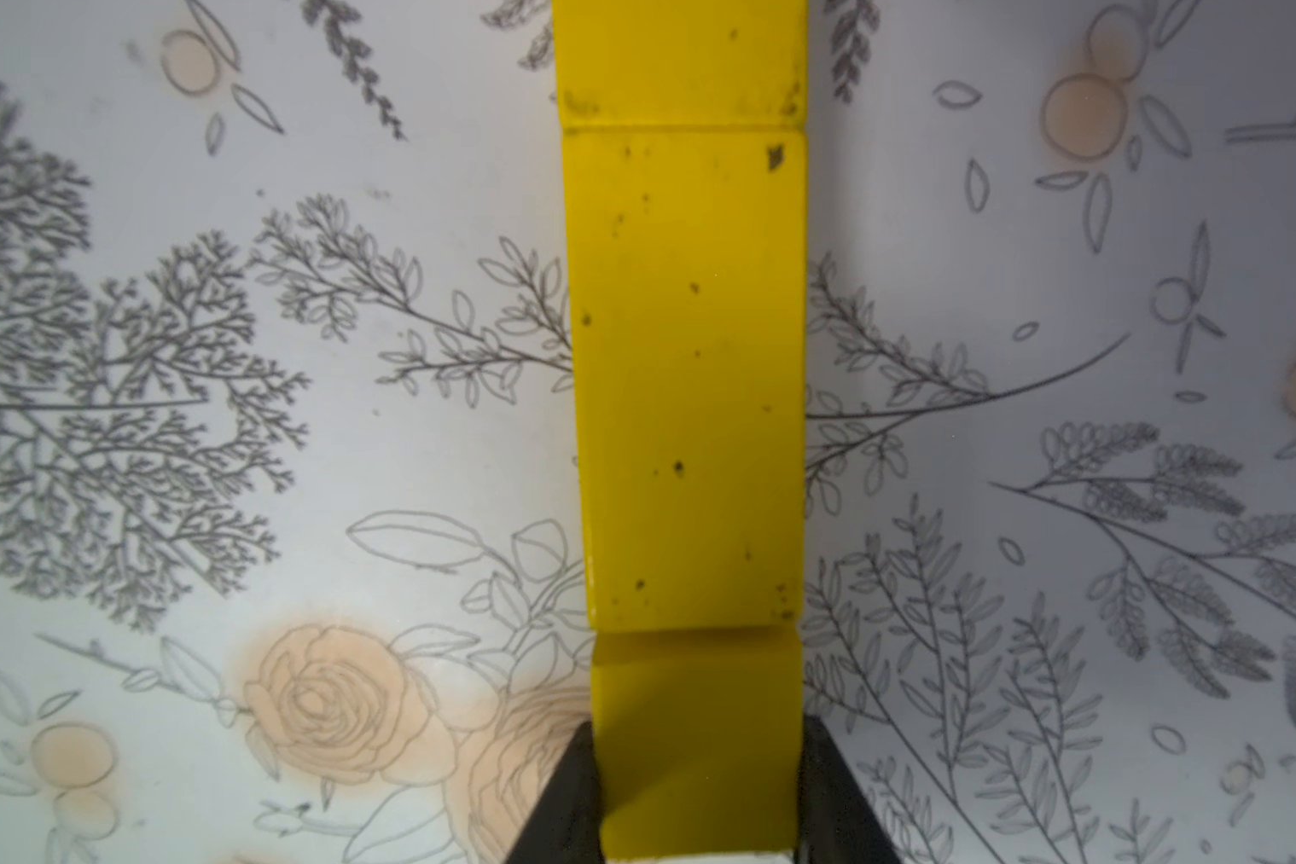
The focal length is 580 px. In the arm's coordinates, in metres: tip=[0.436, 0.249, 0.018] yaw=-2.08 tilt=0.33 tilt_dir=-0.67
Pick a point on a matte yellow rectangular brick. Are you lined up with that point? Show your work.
Matte yellow rectangular brick: pixel (696, 689)
Where the gripper would land: (697, 752)
Gap right in the image ≈ -0.001 m
Gap up in the image ≈ 0.019 m
Image right, in the arm's axes = (cos(yaw), sin(yaw)) = (cos(-2.08), sin(-2.08)) = (-0.487, -0.873)
Image up, in the arm's axes = (-sin(yaw), cos(yaw)) = (0.873, -0.487)
Move = gap right × image right + gap up × image up = -0.001 × (-0.487, -0.873) + 0.019 × (0.873, -0.487) = (0.017, -0.008) m
Goal = tip + move = (0.436, 0.249) + (0.017, -0.008) = (0.453, 0.241) m
Distance to move = √(0.017² + (-0.008)²) = 0.019 m
Lined up (within 0.02 m)? 0.019 < 0.02, so yes
